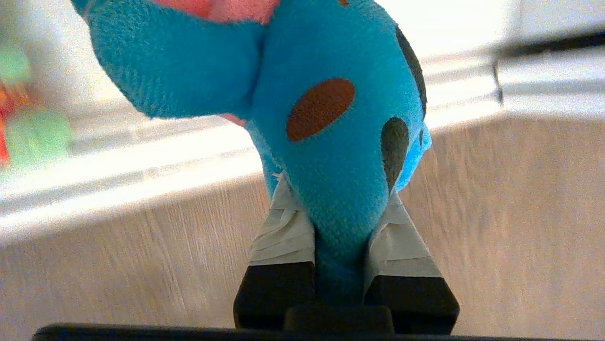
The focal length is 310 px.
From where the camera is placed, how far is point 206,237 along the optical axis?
0.414 metres

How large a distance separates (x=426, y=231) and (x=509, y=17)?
0.362 meters

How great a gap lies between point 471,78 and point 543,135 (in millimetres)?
313

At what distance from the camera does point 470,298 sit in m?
0.651

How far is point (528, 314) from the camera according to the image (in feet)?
2.302

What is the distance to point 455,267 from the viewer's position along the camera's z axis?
62.2 centimetres

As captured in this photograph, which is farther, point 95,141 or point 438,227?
point 438,227

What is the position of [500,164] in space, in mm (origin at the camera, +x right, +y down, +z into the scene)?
(395, -21, 616)

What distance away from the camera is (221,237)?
0.423 m

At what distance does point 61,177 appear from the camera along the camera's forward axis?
0.285m

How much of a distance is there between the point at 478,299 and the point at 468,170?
289 mm

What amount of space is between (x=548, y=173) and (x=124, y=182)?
2.623 ft

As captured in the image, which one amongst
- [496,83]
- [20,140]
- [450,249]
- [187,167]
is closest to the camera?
[20,140]

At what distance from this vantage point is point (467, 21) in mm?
436

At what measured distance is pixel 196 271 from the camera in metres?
0.417

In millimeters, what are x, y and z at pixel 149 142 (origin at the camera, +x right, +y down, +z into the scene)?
(-156, -33, 310)

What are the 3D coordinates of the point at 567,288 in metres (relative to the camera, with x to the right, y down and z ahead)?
(0.624, 0.266, 0.726)

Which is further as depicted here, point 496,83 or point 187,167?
point 496,83

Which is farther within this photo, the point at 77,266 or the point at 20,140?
the point at 77,266

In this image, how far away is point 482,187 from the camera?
2.018 feet

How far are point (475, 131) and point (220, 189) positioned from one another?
1.574 feet

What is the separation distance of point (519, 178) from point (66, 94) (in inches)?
30.05

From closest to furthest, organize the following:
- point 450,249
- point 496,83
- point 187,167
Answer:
1. point 187,167
2. point 496,83
3. point 450,249
